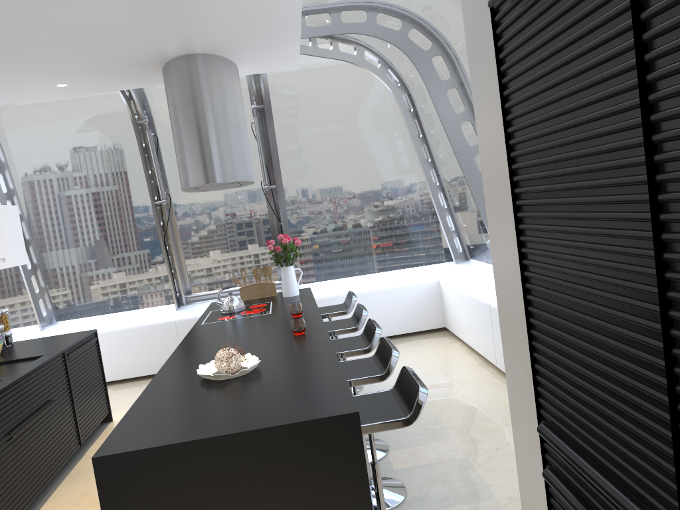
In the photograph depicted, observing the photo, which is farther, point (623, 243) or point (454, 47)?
point (454, 47)

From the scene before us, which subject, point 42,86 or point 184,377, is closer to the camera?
point 184,377

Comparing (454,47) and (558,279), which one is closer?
(558,279)

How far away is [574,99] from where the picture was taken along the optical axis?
115 cm

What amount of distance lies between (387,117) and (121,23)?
366 cm

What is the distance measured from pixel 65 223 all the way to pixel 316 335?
4.20 m

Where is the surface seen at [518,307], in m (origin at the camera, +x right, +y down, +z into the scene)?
(0.49, 0.15, 1.63)

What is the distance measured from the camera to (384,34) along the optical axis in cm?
485

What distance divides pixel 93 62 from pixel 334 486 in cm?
347

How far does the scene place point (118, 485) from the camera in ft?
7.19

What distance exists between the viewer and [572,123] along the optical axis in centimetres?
116

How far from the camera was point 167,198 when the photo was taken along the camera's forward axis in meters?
6.65

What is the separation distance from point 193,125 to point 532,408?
349 cm

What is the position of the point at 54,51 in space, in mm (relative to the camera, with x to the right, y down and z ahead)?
(-1872, -1332, 3855)

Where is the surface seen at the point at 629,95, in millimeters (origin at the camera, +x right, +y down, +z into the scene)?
(476, -263, 970)

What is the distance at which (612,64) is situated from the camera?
1.00m

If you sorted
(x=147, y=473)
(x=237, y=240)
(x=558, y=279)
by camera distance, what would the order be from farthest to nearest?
(x=237, y=240), (x=147, y=473), (x=558, y=279)

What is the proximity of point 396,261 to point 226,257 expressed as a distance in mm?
2076

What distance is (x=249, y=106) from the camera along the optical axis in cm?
641

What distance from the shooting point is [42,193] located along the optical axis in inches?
255

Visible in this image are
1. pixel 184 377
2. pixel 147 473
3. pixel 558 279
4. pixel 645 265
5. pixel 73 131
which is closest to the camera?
pixel 645 265

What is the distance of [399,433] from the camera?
4145 millimetres

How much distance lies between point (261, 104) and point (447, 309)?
3.07m
